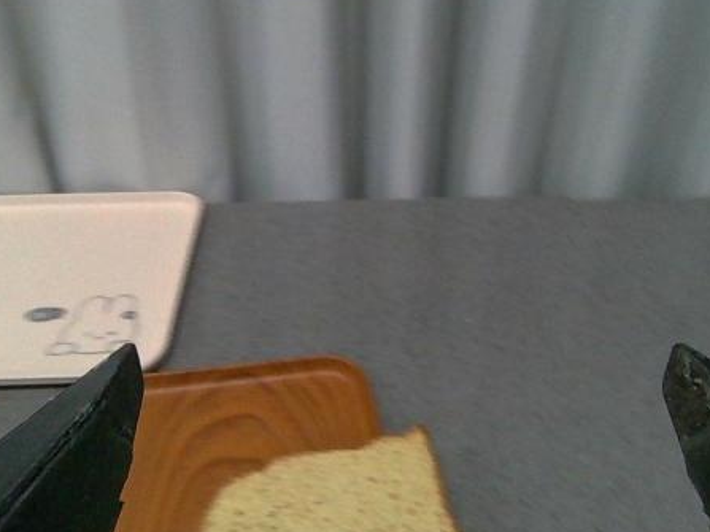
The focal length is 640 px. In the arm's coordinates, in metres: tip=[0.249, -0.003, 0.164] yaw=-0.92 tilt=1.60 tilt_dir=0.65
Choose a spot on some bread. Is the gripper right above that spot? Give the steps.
Bread: at (335, 520)
Going straight down, the gripper lands: below the picture
Gap right in the picture ≈ -0.016 m
Gap up in the picture ≈ 0.151 m
Picture right, in the arm's axes = (cos(yaw), sin(yaw)) = (cos(-0.92), sin(-0.92)) = (0.606, -0.796)
Picture up, in the arm's axes = (-sin(yaw), cos(yaw)) = (0.796, 0.606)
Move = gap right * picture right + gap up * picture up = -0.016 * (0.606, -0.796) + 0.151 * (0.796, 0.606) = (0.111, 0.104) m
Goal = tip + move = (0.249, -0.003) + (0.111, 0.104) = (0.360, 0.101) m
Length of the move = sqrt(0.111^2 + 0.104^2) = 0.152 m
Lined up (within 0.02 m)? 0.152 >= 0.02, so no
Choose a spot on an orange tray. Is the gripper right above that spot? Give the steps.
Orange tray: at (213, 424)
Going straight down, the gripper lands: below the picture
Gap right in the picture ≈ -0.102 m
Gap up in the picture ≈ 0.237 m
Picture right, in the arm's axes = (cos(yaw), sin(yaw)) = (cos(-0.92), sin(-0.92)) = (0.606, -0.796)
Picture up, in the arm's axes = (-sin(yaw), cos(yaw)) = (0.796, 0.606)
Move = gap right * picture right + gap up * picture up = -0.102 * (0.606, -0.796) + 0.237 * (0.796, 0.606) = (0.127, 0.225) m
Goal = tip + move = (0.249, -0.003) + (0.127, 0.225) = (0.376, 0.222) m
Length of the move = sqrt(0.127^2 + 0.225^2) = 0.258 m
Lined up (within 0.02 m)? 0.258 >= 0.02, so no
